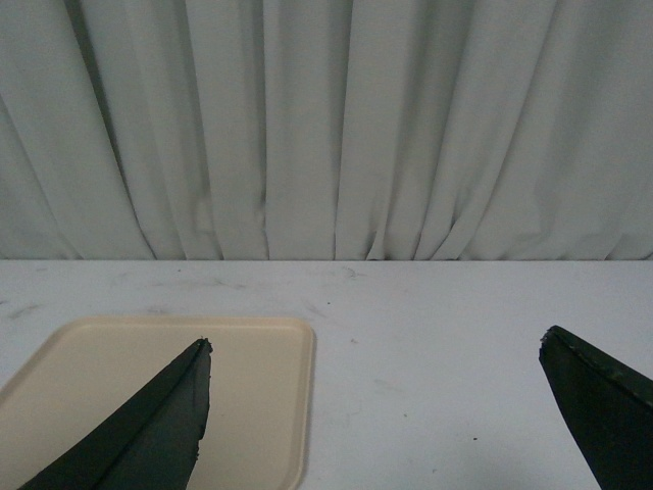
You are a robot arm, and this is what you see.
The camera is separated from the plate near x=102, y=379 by 17.0 inches.
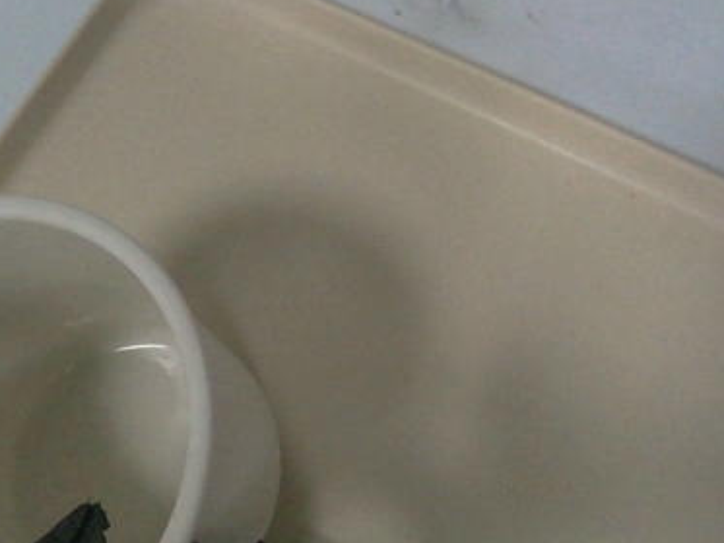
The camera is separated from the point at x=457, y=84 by 9.9 inches.
